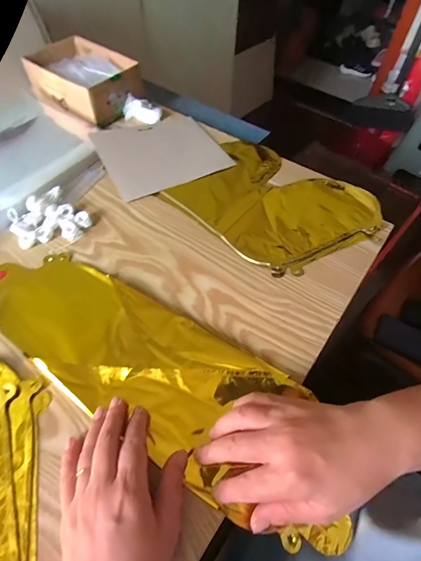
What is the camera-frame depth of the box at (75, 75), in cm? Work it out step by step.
Edges: (41, 48), (143, 97)
Real size parallel to the image plane: about 21.5 cm
Apparent size = sqrt((143 - 41)^2 + (97 - 48)^2) = 113 px
Focal length: about 320 px
Depth = focal length * real size / apparent size = 320 * 21.5 / 113 = 60.9 cm
